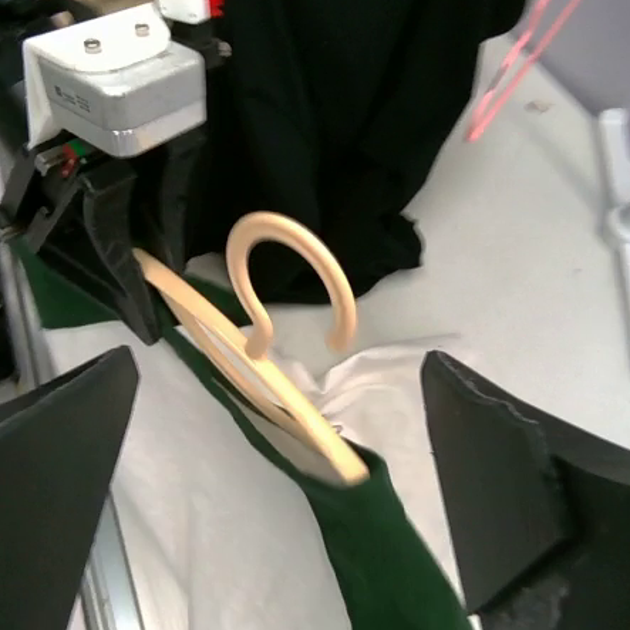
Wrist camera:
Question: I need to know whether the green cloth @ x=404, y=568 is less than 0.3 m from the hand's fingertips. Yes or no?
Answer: Yes.

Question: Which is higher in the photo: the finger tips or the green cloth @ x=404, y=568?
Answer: The finger tips.

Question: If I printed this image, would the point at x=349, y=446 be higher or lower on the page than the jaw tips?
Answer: Lower.

